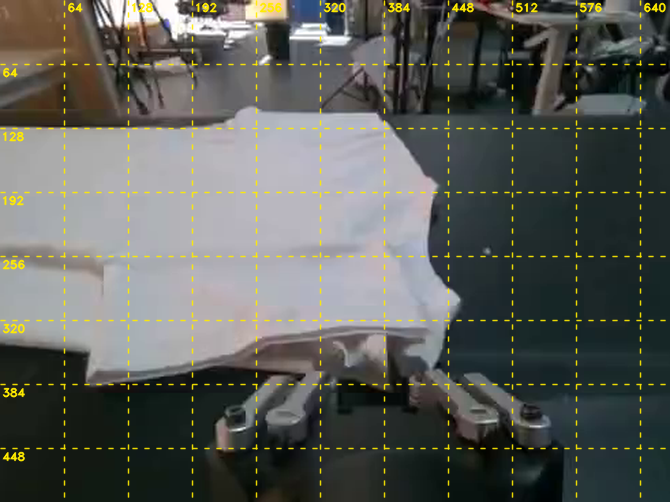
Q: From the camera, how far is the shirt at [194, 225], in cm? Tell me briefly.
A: The depth is 36.6 cm.
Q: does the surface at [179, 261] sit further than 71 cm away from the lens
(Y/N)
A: N.
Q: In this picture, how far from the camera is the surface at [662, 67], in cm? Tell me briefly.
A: Maybe 118.5 cm.
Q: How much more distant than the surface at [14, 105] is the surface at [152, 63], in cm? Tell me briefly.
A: About 331.2 cm.
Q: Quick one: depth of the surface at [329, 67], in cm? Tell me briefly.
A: Somewhere near 453.0 cm.
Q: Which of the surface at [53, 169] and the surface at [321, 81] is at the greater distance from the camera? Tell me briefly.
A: The surface at [321, 81] is more distant.
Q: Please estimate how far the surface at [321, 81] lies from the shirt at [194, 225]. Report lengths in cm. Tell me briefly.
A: It comes to 400.3 cm.
